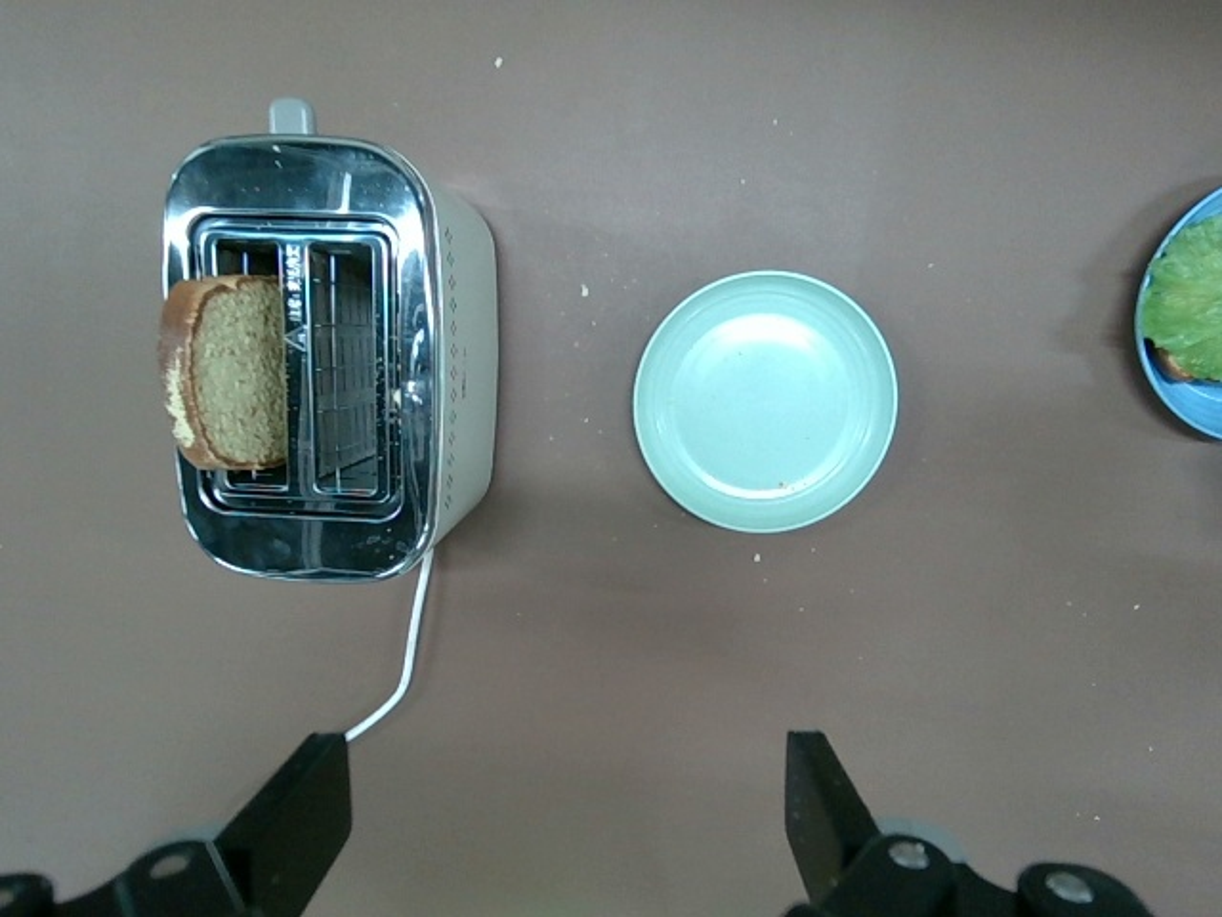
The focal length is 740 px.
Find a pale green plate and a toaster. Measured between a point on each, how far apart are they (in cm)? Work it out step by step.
Pale green plate: at (766, 396), depth ≈ 57.4 cm
Toaster: at (447, 342), depth ≈ 42.1 cm
Offset in the image plane ≈ 21.3 cm
Depth offset = 57.4 - 42.1 = 15.3 cm
Distance = √(offset in the image plane² + depth offset²) = √(21.3² + 15.3²) = 26.2 cm
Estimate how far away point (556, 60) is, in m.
0.543
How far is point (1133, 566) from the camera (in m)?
0.594
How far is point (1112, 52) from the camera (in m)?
0.529
